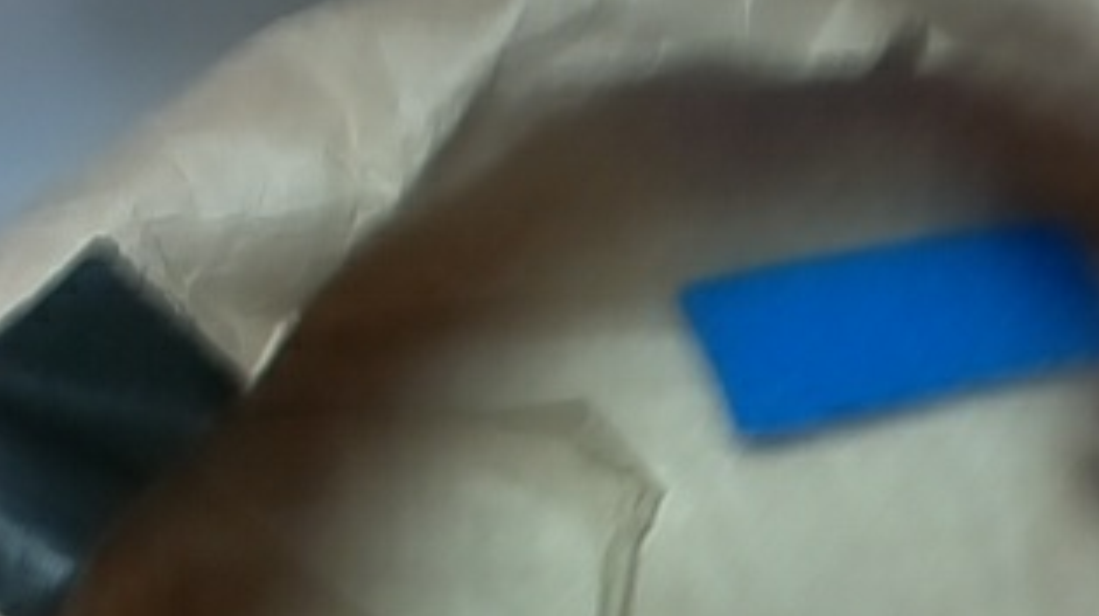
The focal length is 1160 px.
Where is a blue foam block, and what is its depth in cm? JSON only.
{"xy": [838, 337], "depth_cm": 20.4}
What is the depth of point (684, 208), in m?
0.208
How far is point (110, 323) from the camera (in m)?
0.124
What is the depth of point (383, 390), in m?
0.218
